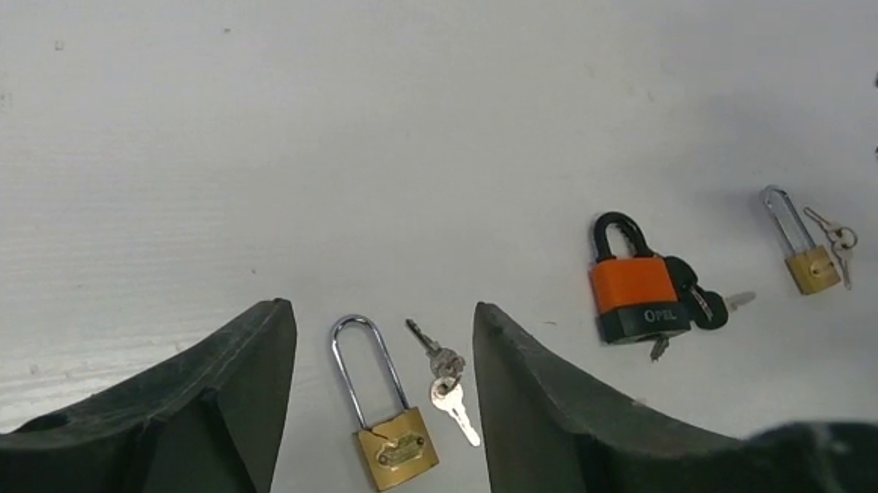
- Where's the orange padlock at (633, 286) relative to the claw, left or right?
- right
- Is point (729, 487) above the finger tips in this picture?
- no
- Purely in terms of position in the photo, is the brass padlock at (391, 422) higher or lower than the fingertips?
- lower
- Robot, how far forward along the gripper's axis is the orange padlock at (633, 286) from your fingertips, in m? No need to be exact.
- 0.10 m
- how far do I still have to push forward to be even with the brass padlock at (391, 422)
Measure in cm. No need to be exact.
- 2 cm
